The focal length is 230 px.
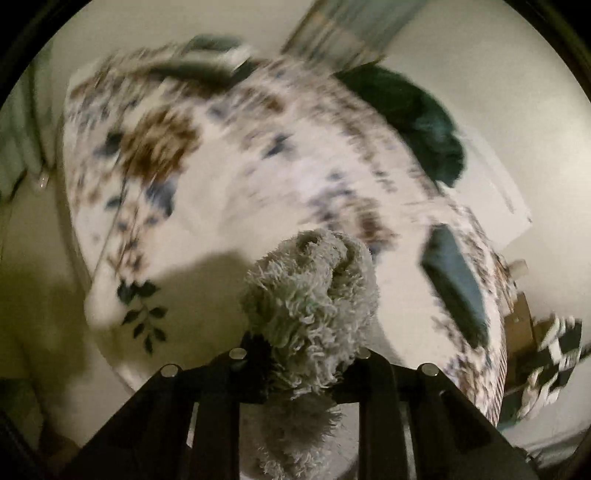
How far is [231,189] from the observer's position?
0.302 m

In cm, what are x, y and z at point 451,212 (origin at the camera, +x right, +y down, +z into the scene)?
(71.0, -17.8, 85.5)

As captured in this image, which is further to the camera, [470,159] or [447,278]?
[470,159]

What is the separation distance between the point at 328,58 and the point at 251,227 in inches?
56.18

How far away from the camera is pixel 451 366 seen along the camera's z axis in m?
0.342

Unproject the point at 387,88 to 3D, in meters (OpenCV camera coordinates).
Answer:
(0.486, -0.870, 0.914)

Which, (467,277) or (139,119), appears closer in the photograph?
(139,119)

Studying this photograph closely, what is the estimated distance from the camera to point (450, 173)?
46.24 inches

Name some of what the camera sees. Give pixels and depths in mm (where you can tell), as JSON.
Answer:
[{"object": "dark green garment", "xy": [417, 122], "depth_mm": 842}, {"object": "blanket", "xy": [240, 166], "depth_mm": 328}, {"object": "pants", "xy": [310, 291]}]

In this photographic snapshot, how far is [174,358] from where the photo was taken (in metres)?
0.181

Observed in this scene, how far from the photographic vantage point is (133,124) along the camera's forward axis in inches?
10.76

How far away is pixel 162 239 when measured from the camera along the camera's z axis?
23.2cm

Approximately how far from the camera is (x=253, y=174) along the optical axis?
0.331 m

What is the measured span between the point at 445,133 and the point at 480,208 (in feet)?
2.114

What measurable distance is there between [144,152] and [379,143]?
750 millimetres

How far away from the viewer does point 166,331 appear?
191 millimetres

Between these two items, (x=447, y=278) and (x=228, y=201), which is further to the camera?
(x=447, y=278)

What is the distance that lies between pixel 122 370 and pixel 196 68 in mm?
582
